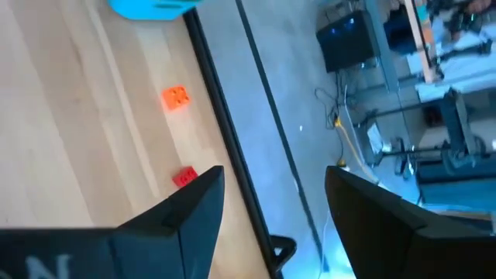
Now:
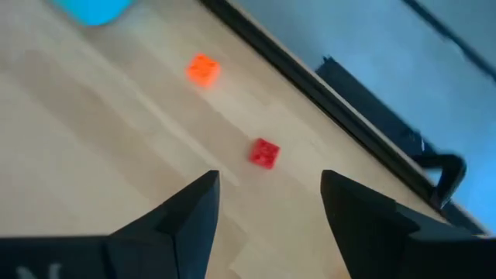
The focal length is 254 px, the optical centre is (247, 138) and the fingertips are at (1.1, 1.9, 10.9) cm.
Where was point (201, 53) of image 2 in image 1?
[184, 86]
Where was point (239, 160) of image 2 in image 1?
[166, 177]
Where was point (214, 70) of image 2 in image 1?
[184, 102]
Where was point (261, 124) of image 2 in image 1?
[194, 159]
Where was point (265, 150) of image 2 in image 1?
[188, 177]
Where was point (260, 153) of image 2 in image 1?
[184, 179]
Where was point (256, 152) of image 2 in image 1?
[182, 176]
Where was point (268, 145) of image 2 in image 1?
[192, 174]
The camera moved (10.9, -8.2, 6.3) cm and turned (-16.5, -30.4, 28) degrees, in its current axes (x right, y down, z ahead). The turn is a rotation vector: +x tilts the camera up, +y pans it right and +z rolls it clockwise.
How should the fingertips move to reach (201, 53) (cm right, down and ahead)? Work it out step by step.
Same point in image 1: (184, 86)
Lens distortion: small
With the camera's turn undone = (184, 86) rotated by (16.5, 30.4, -28) degrees = (280, 12)
Shift in x = 280 − 201 = 79 px
Pixels from centre = 280 − 247 = 33 px
Depth = (focal length × move right − pixels from centre × move ahead) ÷ shift = (254 × 10.9 − 33 × 6.3) ÷ 79 = (2768.6 − 207.9) ÷ 79 = 2560.7 ÷ 79 = 32.4 cm
Right of the camera = (x − centre x) × depth ÷ focal length = (201 − 247) × 32.4 ÷ 254 = -5.9 cm
Down from the camera = (y − centre y) × depth ÷ focal length = (53 − 138) × 32.4 ÷ 254 = -10.8 cm
From the fingertips = (right, down, depth) − fingertips = (-5.9, -10.8, 32.4) − (1.1, 1.9, 10.9) = (-7.0, -12.7, 21.5) cm
Would closing now pinch that exact spot? no
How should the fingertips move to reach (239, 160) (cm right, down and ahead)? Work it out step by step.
Same point in image 1: (166, 177)
Lens distortion: small
With the camera's turn undone = (166, 177) rotated by (16.5, 30.4, -28) degrees = (309, 104)
Shift in x = 309 − 239 = 70 px
Pixels from centre = 309 − 247 = 62 px
Depth = (focal length × move right − pixels from centre × move ahead) ÷ shift = (254 × 10.9 − 62 × 6.3) ÷ 70 = (2768.6 − 390.6) ÷ 70 = 2378 ÷ 70 = 34.0 cm
Right of the camera ≈ -1.1 cm
Down from the camera ≈ 3.1 cm
From the fingertips = (right, down, depth) − fingertips = (-1.1, 3.1, 34.0) − (1.1, 1.9, 10.9) = (-2.2, 1.2, 23.1) cm
Would closing now pinch that exact spot? no
